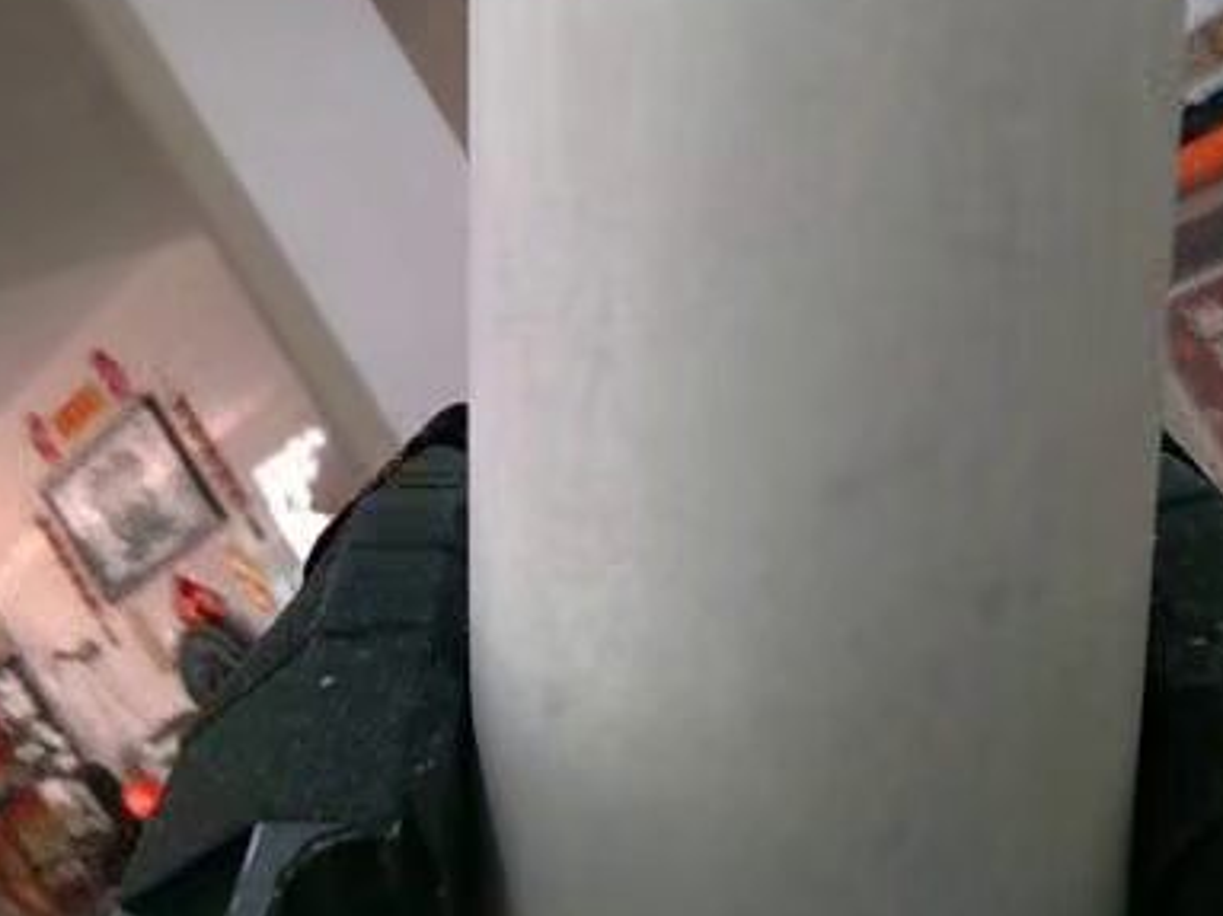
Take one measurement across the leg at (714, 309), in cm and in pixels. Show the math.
Real span ≈ 3.3 cm
Endpoints: (470, 309), (1160, 309)
Span in pixels = 1160 − 470 = 690 px
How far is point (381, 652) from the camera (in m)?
0.07
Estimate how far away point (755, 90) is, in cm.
5.4
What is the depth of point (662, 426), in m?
0.06
